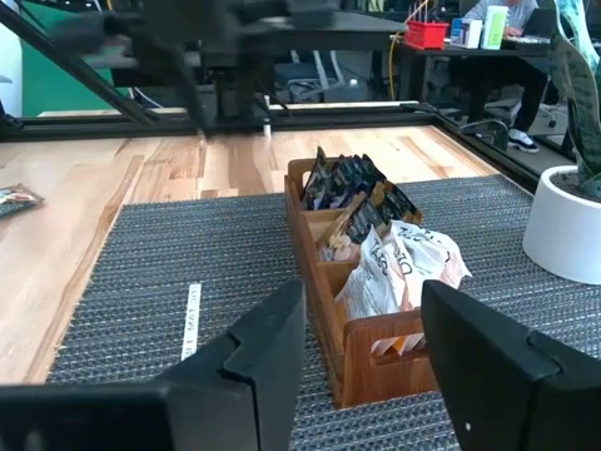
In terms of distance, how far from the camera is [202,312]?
321mm

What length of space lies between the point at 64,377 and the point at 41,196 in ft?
1.02

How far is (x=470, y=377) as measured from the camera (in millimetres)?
75

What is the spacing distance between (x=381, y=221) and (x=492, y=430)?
0.25m

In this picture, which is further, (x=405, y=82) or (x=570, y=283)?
(x=405, y=82)

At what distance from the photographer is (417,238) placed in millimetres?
261

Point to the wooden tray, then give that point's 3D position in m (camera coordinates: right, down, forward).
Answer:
(354,345), at (0.030, 0.065, 0.218)

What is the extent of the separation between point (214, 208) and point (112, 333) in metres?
0.20

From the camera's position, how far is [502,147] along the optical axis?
0.63m

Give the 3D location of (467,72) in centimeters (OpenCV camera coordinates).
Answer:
(87.6, -80.3, 205.6)

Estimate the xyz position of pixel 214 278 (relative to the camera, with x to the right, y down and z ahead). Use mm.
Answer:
(-74, 46, 359)

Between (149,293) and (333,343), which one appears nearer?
(333,343)

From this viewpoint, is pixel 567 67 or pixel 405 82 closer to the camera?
pixel 567 67

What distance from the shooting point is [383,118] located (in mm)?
741

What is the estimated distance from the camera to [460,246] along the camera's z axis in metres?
0.39

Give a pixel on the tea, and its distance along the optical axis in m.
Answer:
(364, 206), 0.331 m

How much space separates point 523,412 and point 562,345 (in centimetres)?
1.5

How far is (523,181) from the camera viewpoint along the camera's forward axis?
505 millimetres

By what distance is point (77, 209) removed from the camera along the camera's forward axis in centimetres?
47.4
